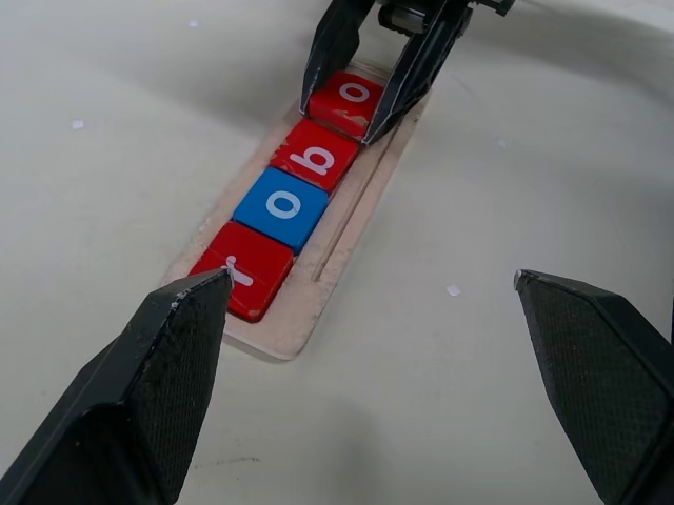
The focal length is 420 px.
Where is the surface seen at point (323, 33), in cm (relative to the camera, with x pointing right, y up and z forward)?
(-0.6, 10.7, 19.9)

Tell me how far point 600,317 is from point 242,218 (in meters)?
0.13

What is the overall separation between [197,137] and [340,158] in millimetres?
71

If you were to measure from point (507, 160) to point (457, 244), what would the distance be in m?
0.06

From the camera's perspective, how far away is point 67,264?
162mm

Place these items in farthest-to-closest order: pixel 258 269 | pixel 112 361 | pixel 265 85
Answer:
1. pixel 265 85
2. pixel 258 269
3. pixel 112 361

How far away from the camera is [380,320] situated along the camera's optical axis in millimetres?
164

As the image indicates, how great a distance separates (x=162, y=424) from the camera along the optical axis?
0.07m

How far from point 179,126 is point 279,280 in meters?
0.10

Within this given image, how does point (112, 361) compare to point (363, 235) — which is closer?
point (112, 361)

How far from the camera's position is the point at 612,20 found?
0.28 m

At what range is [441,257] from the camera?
180 mm

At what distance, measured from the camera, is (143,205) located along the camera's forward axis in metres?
0.18

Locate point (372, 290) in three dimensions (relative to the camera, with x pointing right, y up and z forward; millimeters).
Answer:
(14, -15, 170)

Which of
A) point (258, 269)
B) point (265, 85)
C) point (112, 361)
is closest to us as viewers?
point (112, 361)

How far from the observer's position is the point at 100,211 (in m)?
0.17

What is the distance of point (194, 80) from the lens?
21.8 centimetres

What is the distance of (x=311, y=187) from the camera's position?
0.18 meters

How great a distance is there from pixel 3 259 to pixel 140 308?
0.13 meters

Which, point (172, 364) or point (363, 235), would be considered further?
point (363, 235)

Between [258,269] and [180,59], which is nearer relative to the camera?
[258,269]

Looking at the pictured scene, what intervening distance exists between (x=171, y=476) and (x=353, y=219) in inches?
5.07

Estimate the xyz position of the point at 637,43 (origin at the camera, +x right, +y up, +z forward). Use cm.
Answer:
(19.9, 14.0, 27.2)
